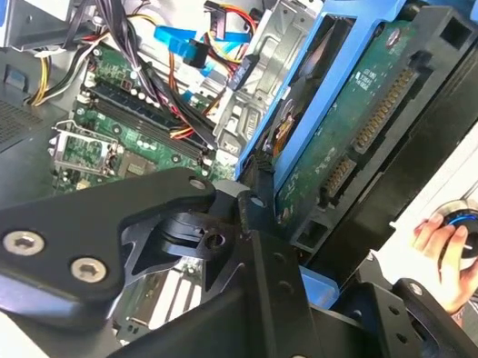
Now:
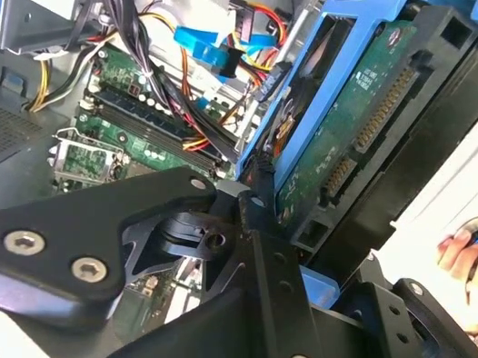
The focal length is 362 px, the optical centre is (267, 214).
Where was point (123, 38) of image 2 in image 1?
[113, 37]
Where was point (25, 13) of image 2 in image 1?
[27, 15]
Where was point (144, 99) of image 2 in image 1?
[136, 93]
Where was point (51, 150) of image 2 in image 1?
[51, 141]
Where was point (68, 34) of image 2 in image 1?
[65, 33]
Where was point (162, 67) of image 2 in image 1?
[150, 63]
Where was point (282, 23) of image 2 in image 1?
[254, 21]
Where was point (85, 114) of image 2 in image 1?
[82, 107]
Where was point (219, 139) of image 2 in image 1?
[203, 128]
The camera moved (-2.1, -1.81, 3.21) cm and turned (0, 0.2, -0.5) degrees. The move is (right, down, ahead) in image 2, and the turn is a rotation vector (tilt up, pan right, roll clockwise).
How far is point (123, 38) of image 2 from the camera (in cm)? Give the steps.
In image 1: (113, 37)
Lens distortion: small
Corrected for the turn = (113, 37) rotated by (0, -0.2, 0.5) degrees = (113, 35)
Shift in x = 113 - 123 = -10 px
Pixels from centre = 113 - 267 = -154 px
Depth = (focal length × move right - pixels from centre × move ahead) / shift = (362 × (-2.1) - (-154) × 3.21) / (-10) = (-760.2 - (-494.34)) / (-10) = -265.86 / (-10) = 26.6 cm
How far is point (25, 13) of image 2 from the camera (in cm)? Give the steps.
In image 1: (27, 15)
Lens distortion: small
Corrected for the turn = (27, 15) rotated by (0, -0.2, 0.5) degrees = (27, 12)
Shift in x = 27 - 25 = 2 px, too small to triangulate
Depth ≈ 21.9 cm
